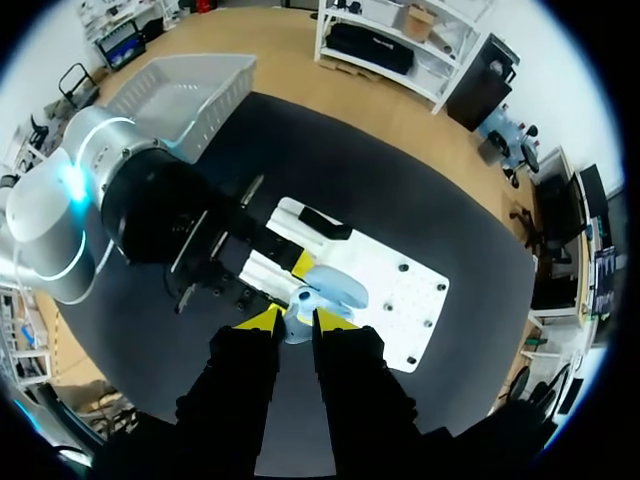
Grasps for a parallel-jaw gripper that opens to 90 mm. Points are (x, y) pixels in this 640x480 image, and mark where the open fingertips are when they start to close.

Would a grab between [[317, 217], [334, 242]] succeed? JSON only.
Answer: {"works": false, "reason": "too_narrow"}

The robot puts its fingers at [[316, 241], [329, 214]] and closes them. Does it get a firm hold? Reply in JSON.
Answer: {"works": true}

